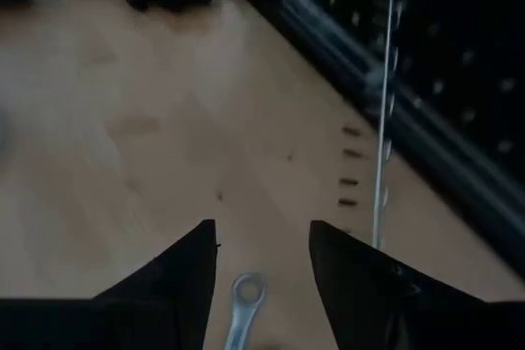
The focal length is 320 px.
- Along the gripper's forward direction, how far do the fingertips have left to the wrench seen at (244, 307)?
A: 0.125m
B: 0.073m
C: 0.212m
D: 0.043m
- B
- how much to nudge the hand left or right for the wrench seen at (244, 307)
- left 0.002m
